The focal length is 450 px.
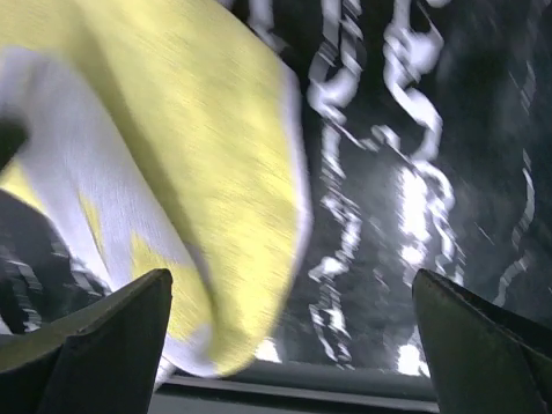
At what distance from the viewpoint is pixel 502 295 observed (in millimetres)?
254

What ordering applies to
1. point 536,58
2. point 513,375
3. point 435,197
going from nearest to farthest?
1. point 513,375
2. point 536,58
3. point 435,197

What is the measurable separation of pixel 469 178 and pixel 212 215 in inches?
5.85

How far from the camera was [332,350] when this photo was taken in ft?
0.981

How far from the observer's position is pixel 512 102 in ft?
0.709

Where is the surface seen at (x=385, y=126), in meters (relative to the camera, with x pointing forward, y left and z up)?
(0.236, -0.057, 0.042)

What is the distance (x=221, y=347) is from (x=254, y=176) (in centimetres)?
11.1

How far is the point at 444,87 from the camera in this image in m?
0.221

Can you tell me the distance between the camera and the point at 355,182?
0.823ft

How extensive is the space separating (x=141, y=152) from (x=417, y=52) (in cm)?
16.3

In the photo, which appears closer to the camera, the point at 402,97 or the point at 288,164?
the point at 402,97

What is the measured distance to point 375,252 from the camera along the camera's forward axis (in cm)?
26.4

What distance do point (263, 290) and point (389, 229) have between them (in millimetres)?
86

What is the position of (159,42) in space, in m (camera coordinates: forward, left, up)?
(0.246, 0.062, 0.088)

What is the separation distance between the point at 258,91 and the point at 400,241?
0.377ft

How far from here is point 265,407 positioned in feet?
1.090

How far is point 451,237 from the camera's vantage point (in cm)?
24.9

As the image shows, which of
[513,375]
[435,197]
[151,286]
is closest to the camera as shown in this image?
[513,375]

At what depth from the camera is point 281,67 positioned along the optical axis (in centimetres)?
23.5

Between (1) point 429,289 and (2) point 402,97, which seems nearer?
(1) point 429,289

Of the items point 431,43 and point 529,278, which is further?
point 529,278

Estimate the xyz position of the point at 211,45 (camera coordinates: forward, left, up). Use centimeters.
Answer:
(23.9, 3.3, 8.4)

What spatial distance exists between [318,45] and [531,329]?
0.178 metres
